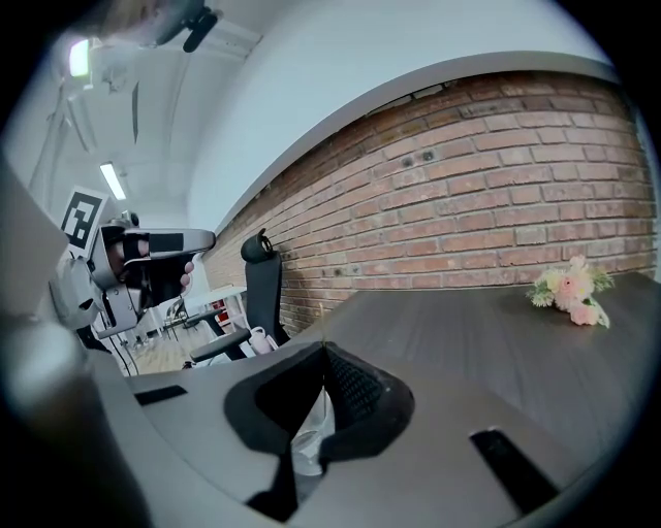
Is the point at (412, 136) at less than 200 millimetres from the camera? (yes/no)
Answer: no
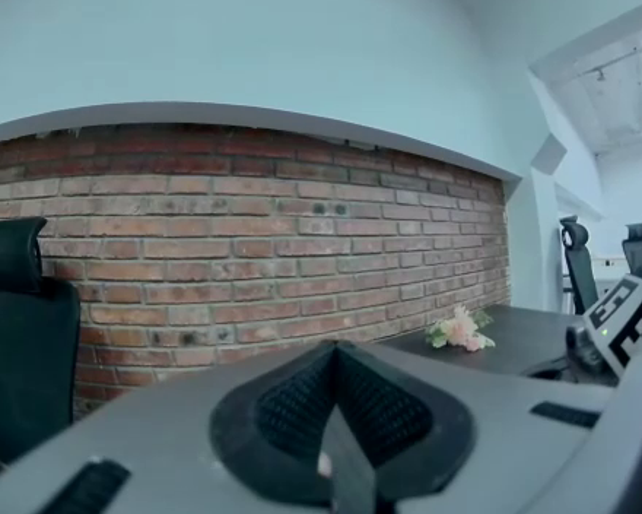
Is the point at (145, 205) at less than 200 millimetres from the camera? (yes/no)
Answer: no
